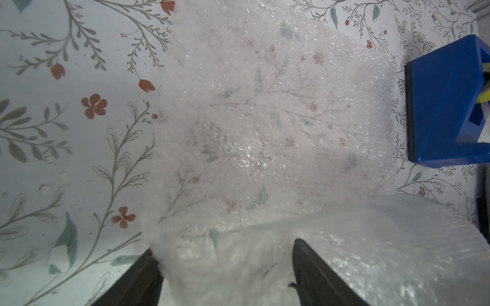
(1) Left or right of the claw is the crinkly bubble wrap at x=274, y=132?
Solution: Right.
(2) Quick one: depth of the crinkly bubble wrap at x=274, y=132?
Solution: 16.8 centimetres.
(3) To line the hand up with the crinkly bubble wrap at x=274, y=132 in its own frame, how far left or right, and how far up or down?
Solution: Right 3.9 centimetres, up 2.8 centimetres.
